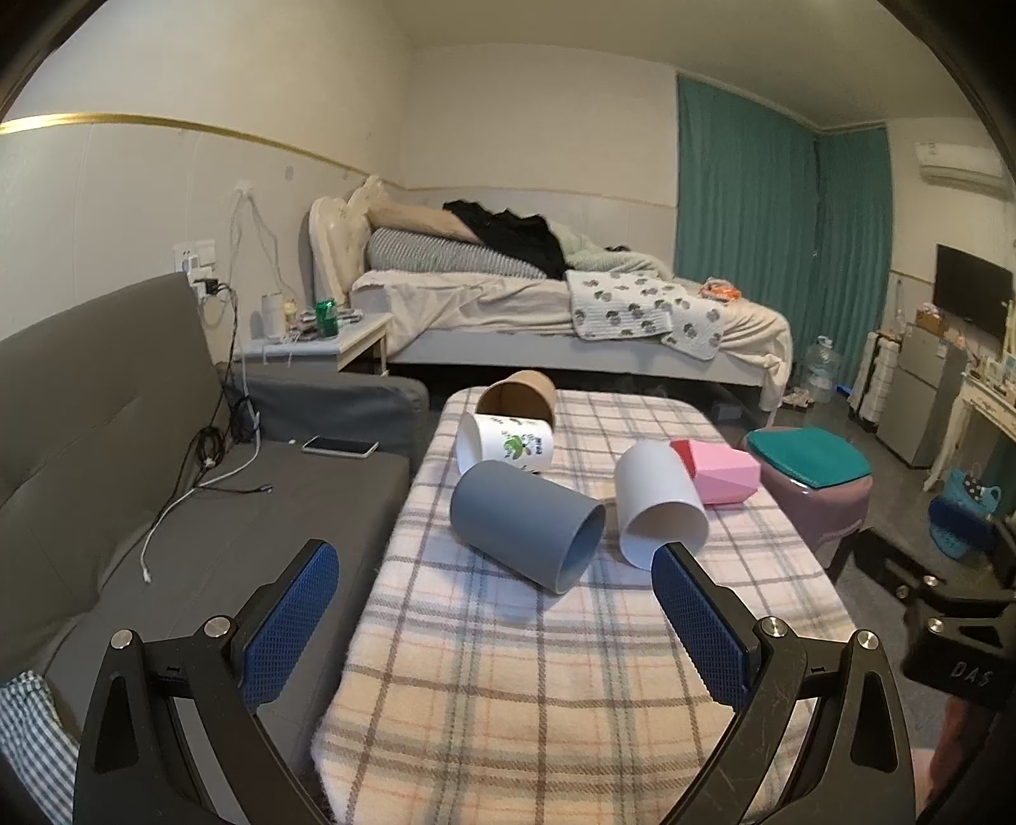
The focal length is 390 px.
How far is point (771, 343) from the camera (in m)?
1.41
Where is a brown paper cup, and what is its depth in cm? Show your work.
Position in the image: (518, 396)
Endpoints: (487, 388), (556, 401)
Size in pixels = √((556 - 487)² + (401 - 388)²) = 70 px
Real size ≈ 7.7 cm
Distance = focal length × real size / size in pixels = 390 × 7.7 / 70 = 42.9 cm
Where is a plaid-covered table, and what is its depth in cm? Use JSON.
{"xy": [540, 666], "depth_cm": 21.2}
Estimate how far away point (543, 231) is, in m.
1.63
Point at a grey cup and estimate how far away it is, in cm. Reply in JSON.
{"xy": [523, 530], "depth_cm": 25.1}
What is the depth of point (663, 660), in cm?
20.9
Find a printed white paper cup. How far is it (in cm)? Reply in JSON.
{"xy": [508, 444], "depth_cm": 36.3}
